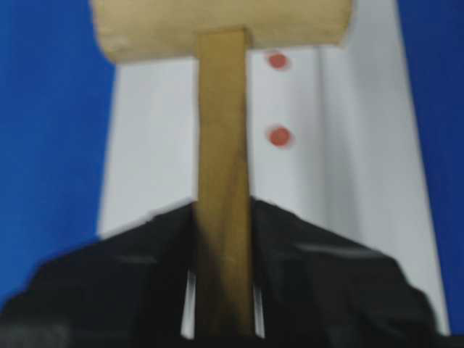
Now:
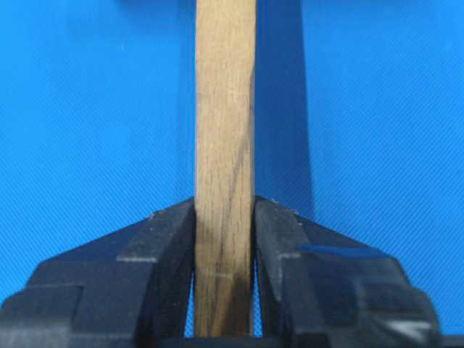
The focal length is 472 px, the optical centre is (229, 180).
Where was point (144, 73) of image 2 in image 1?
out of view
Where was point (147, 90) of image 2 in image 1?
out of view
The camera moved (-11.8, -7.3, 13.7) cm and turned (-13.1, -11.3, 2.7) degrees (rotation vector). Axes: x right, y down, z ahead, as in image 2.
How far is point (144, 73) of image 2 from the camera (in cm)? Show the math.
In image 1: out of view, so can't triangulate
Depth ≈ 20.7 cm
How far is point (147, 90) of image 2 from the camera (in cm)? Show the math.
In image 1: out of view, so can't triangulate
Depth ≈ 20.5 cm
